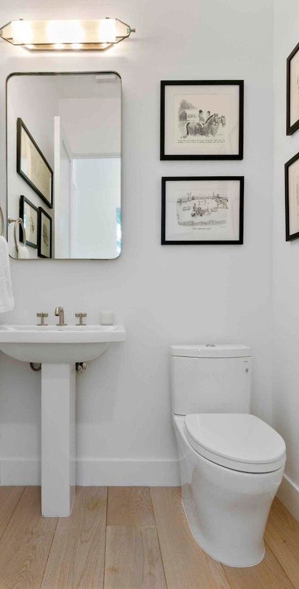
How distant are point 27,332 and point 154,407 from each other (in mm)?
777

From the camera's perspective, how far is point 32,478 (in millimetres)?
1984

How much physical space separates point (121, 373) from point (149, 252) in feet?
1.97

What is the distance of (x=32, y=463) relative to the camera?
199 centimetres

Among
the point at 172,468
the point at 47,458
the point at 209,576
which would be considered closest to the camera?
the point at 209,576

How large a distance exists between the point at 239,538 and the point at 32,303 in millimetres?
1336

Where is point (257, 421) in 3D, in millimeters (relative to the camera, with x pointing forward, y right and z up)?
(1615, 425, -502)

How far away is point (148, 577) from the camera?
51.1 inches

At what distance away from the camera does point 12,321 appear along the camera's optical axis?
2.02 meters

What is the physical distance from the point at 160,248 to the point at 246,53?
101 centimetres

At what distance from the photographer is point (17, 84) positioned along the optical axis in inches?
80.4

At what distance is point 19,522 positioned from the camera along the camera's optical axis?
163 centimetres

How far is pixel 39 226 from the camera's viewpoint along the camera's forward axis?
6.64ft

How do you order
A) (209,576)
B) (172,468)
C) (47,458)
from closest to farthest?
(209,576) → (47,458) → (172,468)

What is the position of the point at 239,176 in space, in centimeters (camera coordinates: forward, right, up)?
(203, 43, 56)

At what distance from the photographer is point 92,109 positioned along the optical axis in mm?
2030

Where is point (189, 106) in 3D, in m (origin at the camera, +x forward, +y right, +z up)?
(2.04, 0.19, 0.89)

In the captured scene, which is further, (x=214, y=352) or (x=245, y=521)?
(x=214, y=352)

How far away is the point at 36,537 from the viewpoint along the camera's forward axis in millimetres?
1520

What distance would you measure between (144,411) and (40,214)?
1.07 metres

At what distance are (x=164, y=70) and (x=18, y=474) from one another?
2.06 meters

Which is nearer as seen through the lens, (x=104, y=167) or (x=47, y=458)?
(x=47, y=458)

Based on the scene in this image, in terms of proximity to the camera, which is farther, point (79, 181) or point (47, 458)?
point (79, 181)
